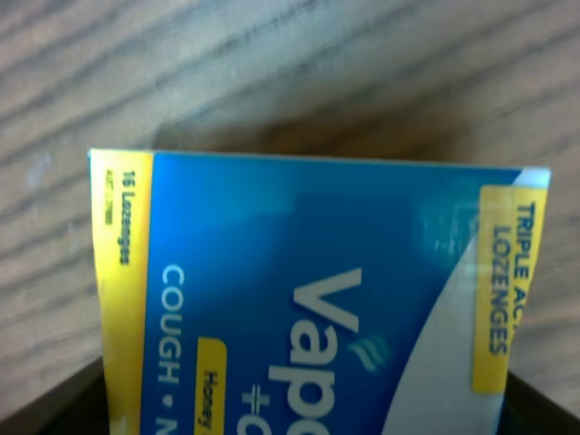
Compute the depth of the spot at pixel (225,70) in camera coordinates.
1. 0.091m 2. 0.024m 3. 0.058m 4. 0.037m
1
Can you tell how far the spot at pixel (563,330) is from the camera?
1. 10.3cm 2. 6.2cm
1
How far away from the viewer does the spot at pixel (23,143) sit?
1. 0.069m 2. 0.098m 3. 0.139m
2
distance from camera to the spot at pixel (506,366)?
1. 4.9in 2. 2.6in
2
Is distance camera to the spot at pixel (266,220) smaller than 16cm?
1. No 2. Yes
2
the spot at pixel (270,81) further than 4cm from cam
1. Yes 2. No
1
